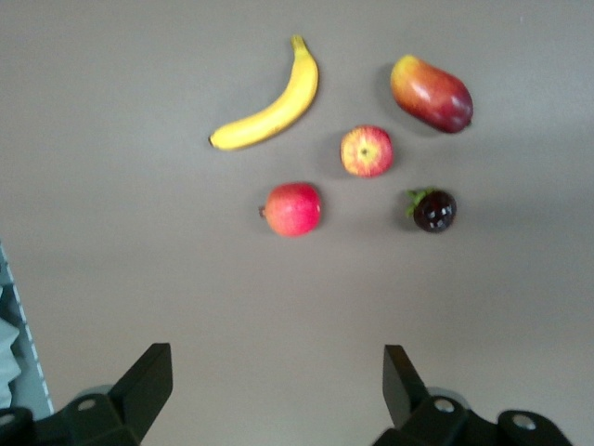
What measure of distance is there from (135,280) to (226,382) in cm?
24.0

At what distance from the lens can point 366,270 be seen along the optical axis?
56.3 centimetres

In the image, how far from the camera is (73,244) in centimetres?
60.7

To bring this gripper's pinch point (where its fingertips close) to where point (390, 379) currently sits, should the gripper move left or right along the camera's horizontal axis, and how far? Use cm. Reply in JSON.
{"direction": "right", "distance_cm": 4.5}

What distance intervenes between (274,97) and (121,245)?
0.350 m

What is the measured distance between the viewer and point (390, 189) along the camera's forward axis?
530mm

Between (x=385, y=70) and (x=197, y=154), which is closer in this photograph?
(x=385, y=70)

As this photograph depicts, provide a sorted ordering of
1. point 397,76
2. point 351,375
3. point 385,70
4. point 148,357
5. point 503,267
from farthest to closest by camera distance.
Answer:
1. point 351,375
2. point 503,267
3. point 385,70
4. point 397,76
5. point 148,357

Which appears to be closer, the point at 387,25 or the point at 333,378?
the point at 387,25

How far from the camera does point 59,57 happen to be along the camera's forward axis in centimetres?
54.0

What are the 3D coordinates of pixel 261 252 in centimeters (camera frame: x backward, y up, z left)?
(-57.4, -4.0, 6.2)

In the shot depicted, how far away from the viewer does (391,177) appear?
0.526 meters

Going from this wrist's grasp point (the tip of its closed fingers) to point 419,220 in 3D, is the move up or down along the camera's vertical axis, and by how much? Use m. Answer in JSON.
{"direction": "up", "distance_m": 0.071}

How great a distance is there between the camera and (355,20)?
48.3cm

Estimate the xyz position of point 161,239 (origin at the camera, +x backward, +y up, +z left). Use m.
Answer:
(-0.587, -0.020, 0.226)

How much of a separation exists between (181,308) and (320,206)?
0.296 m

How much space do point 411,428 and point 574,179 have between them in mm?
556

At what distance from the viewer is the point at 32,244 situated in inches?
24.21

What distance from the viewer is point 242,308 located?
601mm

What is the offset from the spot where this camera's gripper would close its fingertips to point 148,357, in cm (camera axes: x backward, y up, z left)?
(3.0, 1.3, 4.7)

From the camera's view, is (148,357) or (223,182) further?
(223,182)

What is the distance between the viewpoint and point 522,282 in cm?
54.1

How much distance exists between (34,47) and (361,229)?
0.566 meters

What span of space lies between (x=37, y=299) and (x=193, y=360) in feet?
0.989

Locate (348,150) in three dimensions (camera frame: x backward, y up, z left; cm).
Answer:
(-46.3, 9.8, -6.3)

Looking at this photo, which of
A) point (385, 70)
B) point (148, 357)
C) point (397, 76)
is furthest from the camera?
point (385, 70)

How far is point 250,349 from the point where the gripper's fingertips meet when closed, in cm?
48.3
